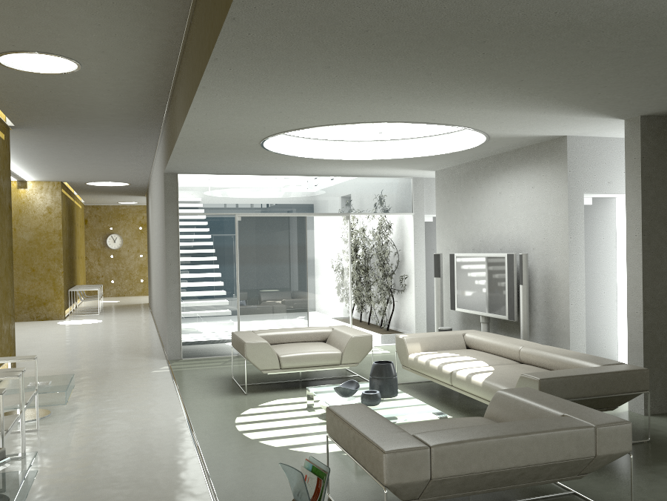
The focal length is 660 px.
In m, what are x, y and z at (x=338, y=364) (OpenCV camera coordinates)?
(0.06, 1.28, 7.39)

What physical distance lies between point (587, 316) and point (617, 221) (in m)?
1.10

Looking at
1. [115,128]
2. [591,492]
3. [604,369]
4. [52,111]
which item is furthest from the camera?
[115,128]

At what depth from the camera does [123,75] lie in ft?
21.3

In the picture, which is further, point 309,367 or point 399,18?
point 309,367

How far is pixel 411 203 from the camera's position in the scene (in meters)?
10.7

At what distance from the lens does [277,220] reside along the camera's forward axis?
9.96 m

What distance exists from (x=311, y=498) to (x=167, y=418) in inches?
109

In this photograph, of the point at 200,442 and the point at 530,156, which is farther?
the point at 530,156

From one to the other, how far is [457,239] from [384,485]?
20.8ft

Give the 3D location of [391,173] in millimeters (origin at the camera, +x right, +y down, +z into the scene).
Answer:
(903, -1180, 10118)

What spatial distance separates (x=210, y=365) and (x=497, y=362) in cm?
426

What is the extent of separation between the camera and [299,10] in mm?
3155

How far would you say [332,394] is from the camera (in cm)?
612

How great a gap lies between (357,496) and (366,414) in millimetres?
635

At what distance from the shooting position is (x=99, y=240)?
926 inches

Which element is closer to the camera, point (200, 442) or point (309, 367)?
point (200, 442)

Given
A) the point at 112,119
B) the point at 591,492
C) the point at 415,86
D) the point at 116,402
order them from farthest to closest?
the point at 112,119
the point at 116,402
the point at 415,86
the point at 591,492

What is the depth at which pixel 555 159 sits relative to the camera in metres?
7.04

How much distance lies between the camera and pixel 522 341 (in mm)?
6616

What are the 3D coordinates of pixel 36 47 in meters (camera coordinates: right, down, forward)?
(-2.49, -1.71, 5.59)

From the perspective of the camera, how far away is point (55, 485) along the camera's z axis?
444cm

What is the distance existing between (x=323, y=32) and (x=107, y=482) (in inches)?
128
